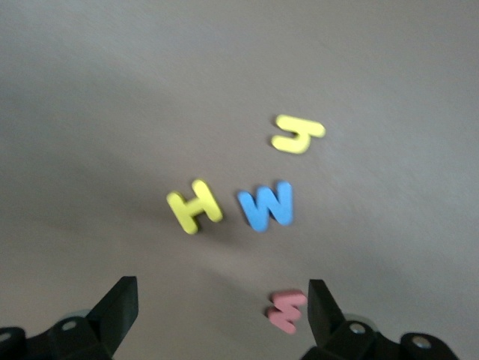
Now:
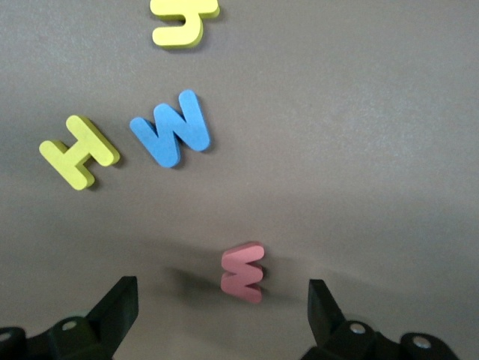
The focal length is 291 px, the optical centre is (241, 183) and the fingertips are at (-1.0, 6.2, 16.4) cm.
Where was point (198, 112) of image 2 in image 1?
[289, 199]
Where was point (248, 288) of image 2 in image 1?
[288, 323]
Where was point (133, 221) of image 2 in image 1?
[218, 261]
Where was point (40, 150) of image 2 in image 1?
[167, 200]
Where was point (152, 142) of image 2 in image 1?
[251, 211]
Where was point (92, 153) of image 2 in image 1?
[205, 209]
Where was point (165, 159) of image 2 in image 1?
[256, 224]
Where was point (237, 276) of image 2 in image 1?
[282, 313]
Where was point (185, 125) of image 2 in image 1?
[277, 205]
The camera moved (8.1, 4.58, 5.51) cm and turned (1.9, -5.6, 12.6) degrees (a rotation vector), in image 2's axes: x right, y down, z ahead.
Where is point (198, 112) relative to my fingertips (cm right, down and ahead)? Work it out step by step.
Match in image 1: (289, 199)
Lens distortion: small
With the camera's turn undone = (289, 199) rotated by (-1.9, 5.6, -12.6) degrees = (322, 195)
Parallax in x = 322 - 198 = 124 px
Pixels from centre = 322 - 241 = 81 px
Depth = (focal length * move right - pixels from centre * move ahead) / parallax = (291 * 8.1 - 81 * 5.51) / 124 = (2357.1 - 446.31) / 124 = 1910.79 / 124 = 15.4 cm
Right of the camera = (x - centre x) * depth / focal length = (198 - 241) * 15.4 / 291 = -2.3 cm
Down from the camera = (y - centre y) * depth / focal length = (112 - 183) * 15.4 / 291 = -3.8 cm
From the fingertips = (right, down, depth) - fingertips = (-2.3, -3.8, 15.4) - (-1.0, 6.2, 16.4) = (-1.3, -10.0, -1.0) cm
Between the fingers? no
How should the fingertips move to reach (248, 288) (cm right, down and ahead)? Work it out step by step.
Match in image 1: (288, 323)
Lens distortion: small
With the camera's turn undone = (288, 323) rotated by (-1.9, 5.6, -12.6) degrees = (351, 321)
Parallax in x = 351 - 248 = 103 px
Pixels from centre = 351 - 241 = 110 px
Depth = (focal length * move right - pixels from centre * move ahead) / parallax = (291 * 8.1 - 110 * 5.51) / 103 = (2357.1 - 606.1) / 103 = 1751 / 103 = 17.0 cm
Right of the camera = (x - centre x) * depth / focal length = (248 - 241) * 17.0 / 291 = 0.4 cm
Down from the camera = (y - centre y) * depth / focal length = (288 - 183) * 17.0 / 291 = 6.1 cm
From the fingertips = (right, down, depth) - fingertips = (0.4, 6.1, 17.0) - (-1.0, 6.2, 16.4) = (1.4, -0.1, 0.6) cm
Between the fingers? maybe
